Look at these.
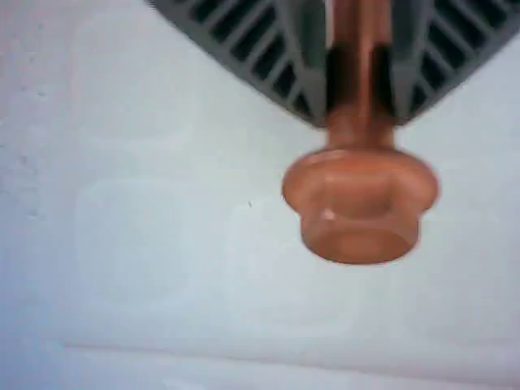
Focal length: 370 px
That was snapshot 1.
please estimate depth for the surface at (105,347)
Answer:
26.6 cm
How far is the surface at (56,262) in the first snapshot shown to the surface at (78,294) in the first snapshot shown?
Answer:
2.7 cm
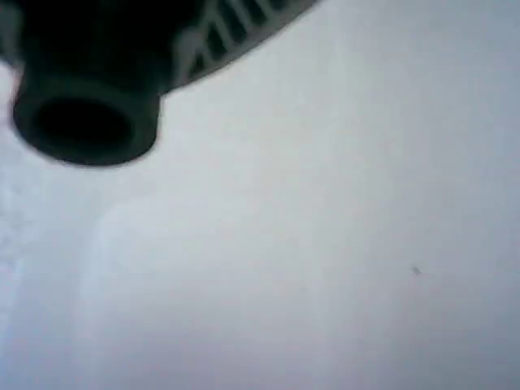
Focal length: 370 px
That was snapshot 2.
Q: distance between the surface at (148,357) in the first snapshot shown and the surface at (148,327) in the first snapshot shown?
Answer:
2.3 cm
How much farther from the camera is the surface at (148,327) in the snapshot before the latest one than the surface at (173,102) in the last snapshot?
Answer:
7.5 cm
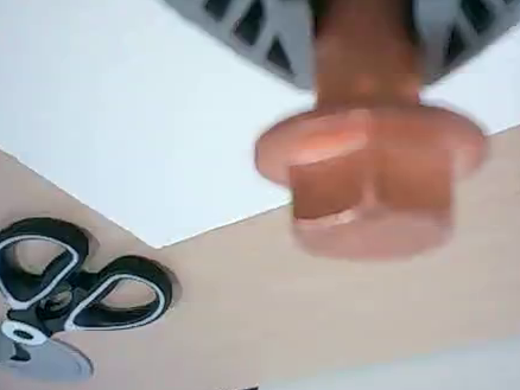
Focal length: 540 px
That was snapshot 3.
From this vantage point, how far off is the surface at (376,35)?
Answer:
8.4 cm
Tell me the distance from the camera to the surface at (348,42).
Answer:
8.4 cm
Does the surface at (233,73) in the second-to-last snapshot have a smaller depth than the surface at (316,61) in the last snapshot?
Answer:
no
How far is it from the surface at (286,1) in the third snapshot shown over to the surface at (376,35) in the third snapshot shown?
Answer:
1.7 cm
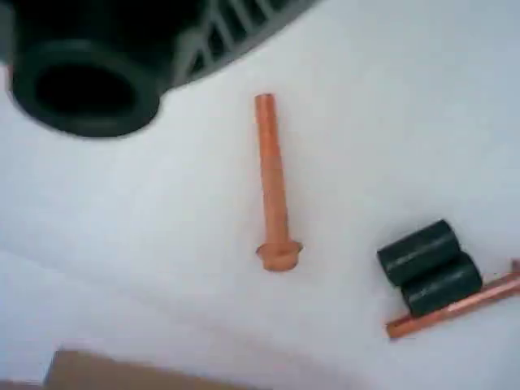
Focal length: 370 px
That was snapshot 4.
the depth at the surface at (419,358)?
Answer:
30.9 cm
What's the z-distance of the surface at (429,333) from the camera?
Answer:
31.3 cm
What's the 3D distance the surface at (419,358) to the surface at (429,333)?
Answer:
2.3 cm
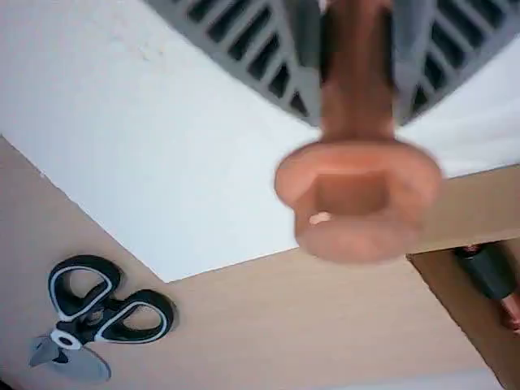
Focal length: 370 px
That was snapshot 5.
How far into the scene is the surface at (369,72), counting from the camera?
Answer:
7.7 cm
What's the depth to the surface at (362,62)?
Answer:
7.8 cm
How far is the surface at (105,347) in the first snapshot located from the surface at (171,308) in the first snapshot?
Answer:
5.2 cm
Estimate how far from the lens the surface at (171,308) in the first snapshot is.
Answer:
27.5 cm
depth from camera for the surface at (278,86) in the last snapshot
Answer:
7.9 cm
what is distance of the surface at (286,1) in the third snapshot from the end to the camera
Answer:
7.4 cm
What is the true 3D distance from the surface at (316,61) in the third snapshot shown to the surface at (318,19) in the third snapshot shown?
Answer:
0.7 cm
